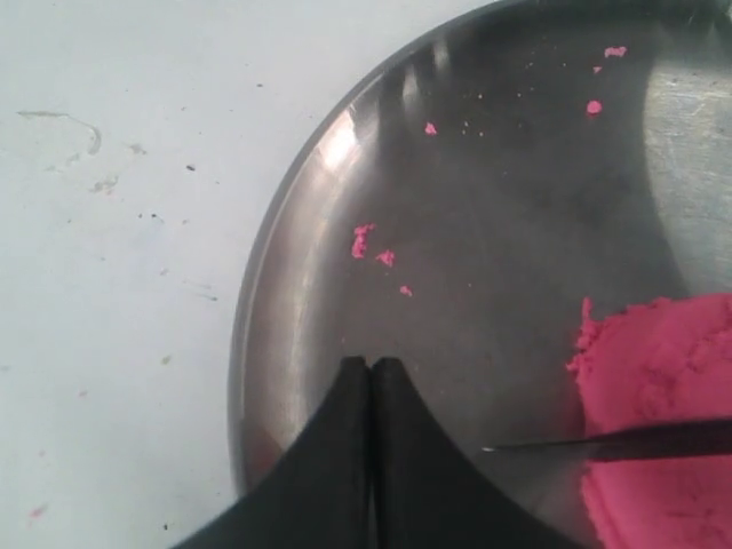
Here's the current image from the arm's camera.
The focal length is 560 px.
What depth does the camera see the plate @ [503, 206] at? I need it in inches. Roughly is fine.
Depth: 7 in.
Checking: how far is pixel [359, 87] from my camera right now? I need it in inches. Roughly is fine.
It's about 8 in away.
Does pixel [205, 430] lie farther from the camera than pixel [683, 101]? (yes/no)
No.
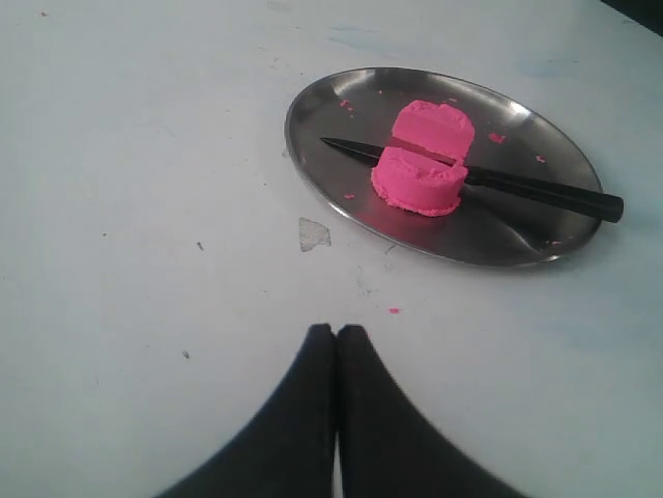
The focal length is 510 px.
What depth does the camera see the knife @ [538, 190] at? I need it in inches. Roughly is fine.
Depth: 15 in.
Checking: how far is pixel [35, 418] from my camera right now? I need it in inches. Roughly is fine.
It's about 8 in away.
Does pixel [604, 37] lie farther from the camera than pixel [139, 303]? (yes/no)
Yes.
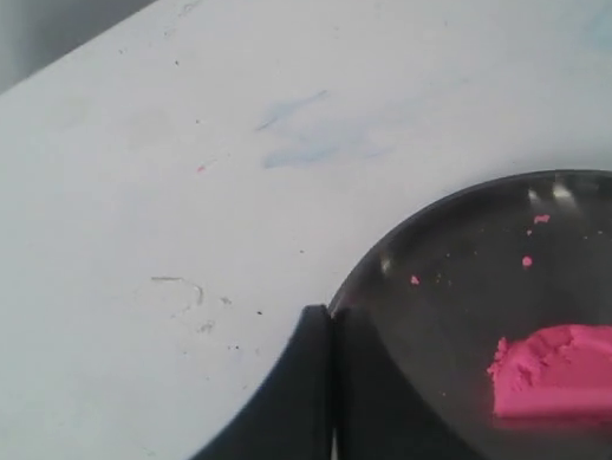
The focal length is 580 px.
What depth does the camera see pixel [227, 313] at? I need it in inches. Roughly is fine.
Depth: 12 in.
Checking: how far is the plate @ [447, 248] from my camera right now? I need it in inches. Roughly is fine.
It's about 12 in away.
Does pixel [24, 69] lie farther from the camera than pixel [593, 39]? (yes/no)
Yes.
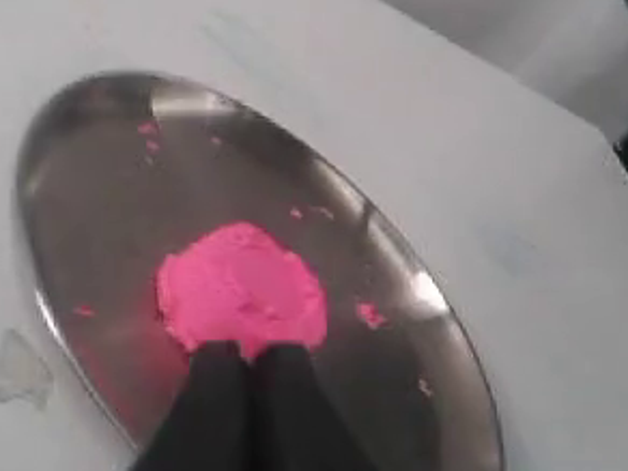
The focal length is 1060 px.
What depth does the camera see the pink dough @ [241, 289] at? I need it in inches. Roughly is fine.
Depth: 16 in.
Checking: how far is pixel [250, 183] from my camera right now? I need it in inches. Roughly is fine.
It's about 21 in away.
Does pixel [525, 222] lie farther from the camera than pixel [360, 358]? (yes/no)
Yes.
